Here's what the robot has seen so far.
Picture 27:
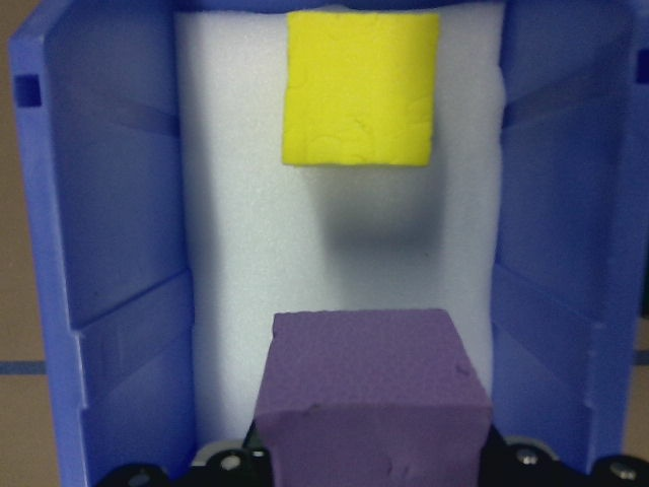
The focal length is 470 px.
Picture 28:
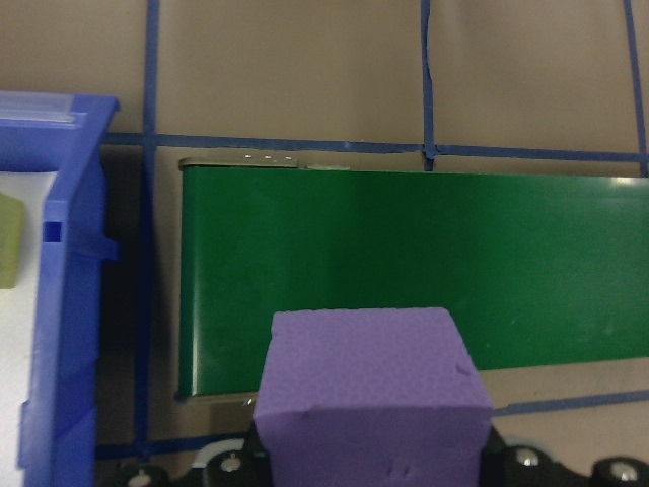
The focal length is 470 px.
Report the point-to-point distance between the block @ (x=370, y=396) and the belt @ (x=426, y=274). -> about 0.216 m
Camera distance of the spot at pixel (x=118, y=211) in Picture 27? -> about 0.192 m
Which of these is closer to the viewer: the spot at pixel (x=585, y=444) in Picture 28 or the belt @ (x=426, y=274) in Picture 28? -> the belt @ (x=426, y=274) in Picture 28
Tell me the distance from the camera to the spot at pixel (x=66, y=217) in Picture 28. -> about 0.251 m
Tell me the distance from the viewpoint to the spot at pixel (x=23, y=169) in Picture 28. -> about 0.331 m
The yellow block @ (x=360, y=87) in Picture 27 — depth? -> about 0.180 m
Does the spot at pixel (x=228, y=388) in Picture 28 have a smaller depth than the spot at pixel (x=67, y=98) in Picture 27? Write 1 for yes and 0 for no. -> 0
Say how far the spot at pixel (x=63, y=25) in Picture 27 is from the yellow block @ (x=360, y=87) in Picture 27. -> about 0.105 m
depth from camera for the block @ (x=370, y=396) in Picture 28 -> about 0.137 m
